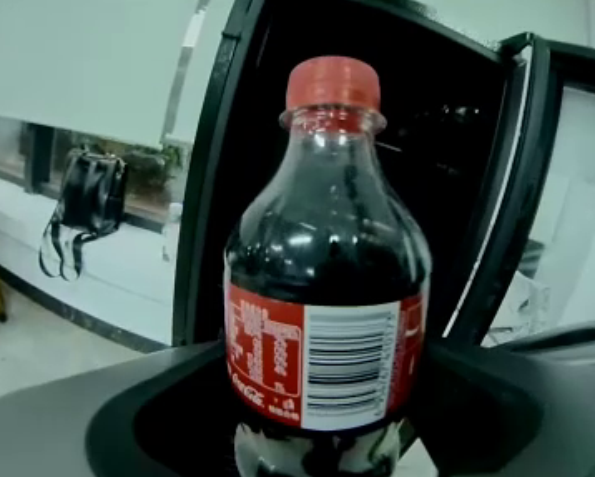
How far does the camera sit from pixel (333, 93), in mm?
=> 79 mm
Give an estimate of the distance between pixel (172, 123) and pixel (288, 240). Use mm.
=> 934 mm
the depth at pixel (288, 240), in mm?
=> 77 mm
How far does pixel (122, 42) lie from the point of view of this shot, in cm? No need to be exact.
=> 69 cm
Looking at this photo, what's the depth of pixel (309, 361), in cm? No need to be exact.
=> 7 cm
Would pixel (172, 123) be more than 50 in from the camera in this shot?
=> No
